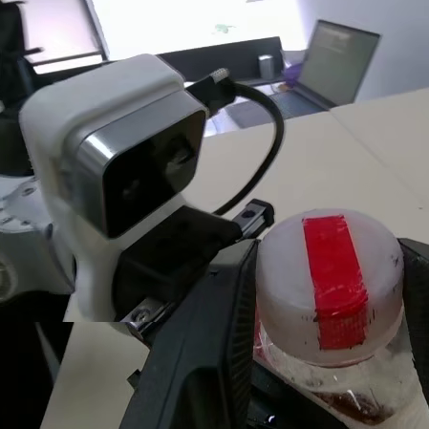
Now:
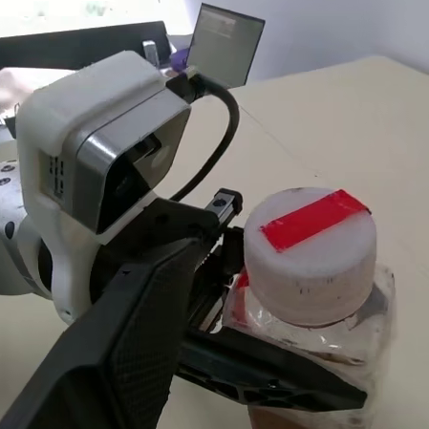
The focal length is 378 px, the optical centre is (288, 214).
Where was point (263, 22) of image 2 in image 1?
[378, 36]
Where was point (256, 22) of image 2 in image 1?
[371, 37]
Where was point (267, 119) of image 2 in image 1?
[372, 139]
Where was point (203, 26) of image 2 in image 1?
[316, 41]
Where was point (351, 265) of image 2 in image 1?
moved
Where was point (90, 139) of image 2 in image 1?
moved
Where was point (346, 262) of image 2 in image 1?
moved
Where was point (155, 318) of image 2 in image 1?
on the gripper
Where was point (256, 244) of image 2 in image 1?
moved
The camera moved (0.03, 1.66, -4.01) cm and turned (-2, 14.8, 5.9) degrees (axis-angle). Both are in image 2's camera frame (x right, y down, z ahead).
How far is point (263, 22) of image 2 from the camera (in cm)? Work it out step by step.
Match in image 1: (378, 36)
Lens distortion: small
Corrected for the turn = (378, 36) rotated by (2, -14.8, -5.9) degrees = (260, 20)
Shift in x = 260 − 263 = -3 px, too small to triangulate
Depth ≈ 90.3 cm
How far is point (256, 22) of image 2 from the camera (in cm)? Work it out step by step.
Match in image 1: (371, 37)
Lens distortion: small
Corrected for the turn = (371, 37) rotated by (2, -14.8, -5.9) degrees = (254, 21)
Shift in x = 254 − 256 = -2 px, too small to triangulate
Depth ≈ 91.0 cm
